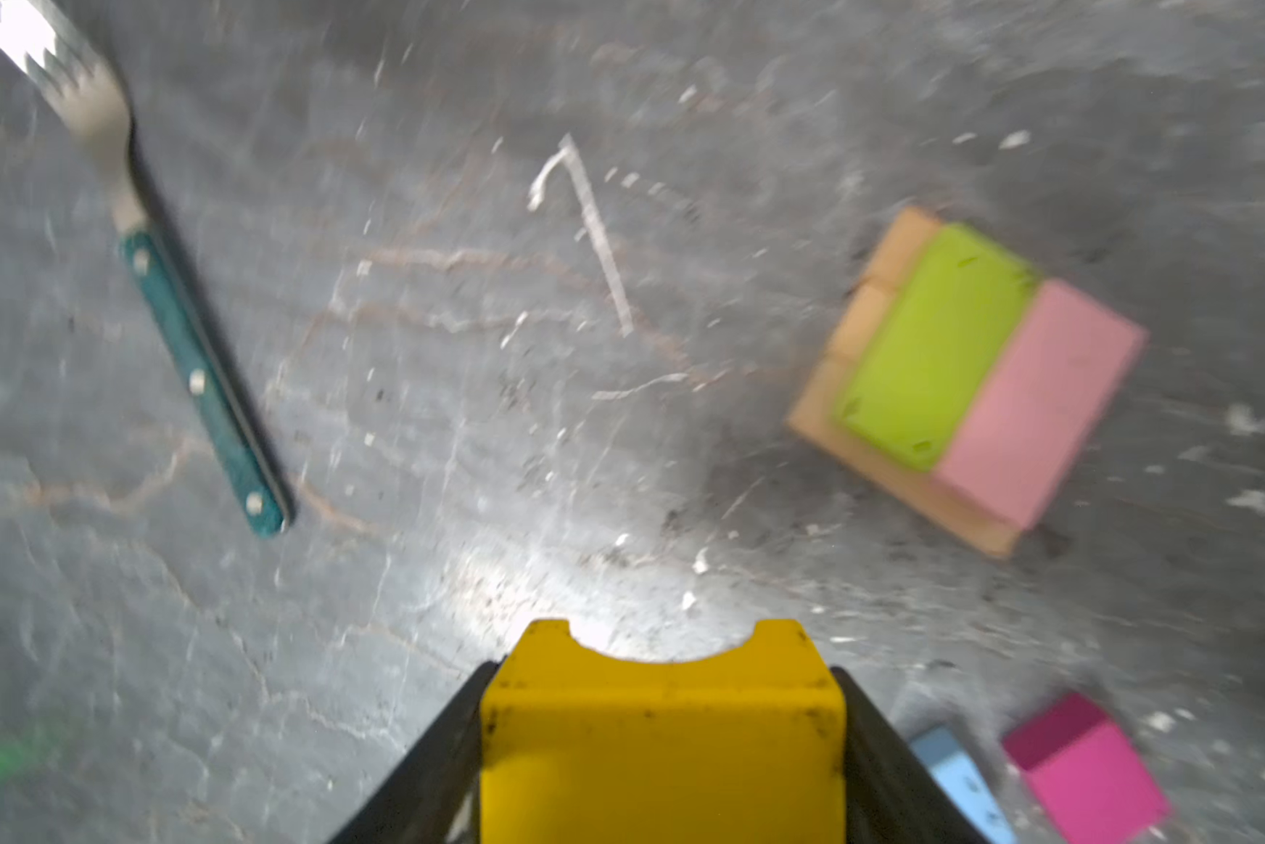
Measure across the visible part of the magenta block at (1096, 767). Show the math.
Real size ~ 3.1 cm
Opposite edges: (1041, 804), (1131, 744)
Size in pixels = sqrt((1131 - 1041)**2 + (804 - 744)**2) = 108 px
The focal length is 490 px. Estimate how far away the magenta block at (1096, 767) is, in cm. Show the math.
Depth = focal length * real size / size in pixels = 490 * 3.1 / 108 = 14.1 cm
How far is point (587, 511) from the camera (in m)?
0.17
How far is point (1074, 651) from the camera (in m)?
0.16
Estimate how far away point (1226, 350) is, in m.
0.16
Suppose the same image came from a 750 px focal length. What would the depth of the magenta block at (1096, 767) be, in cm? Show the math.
Depth = focal length * real size / size in pixels = 750 * 3.1 / 108 = 21.5 cm
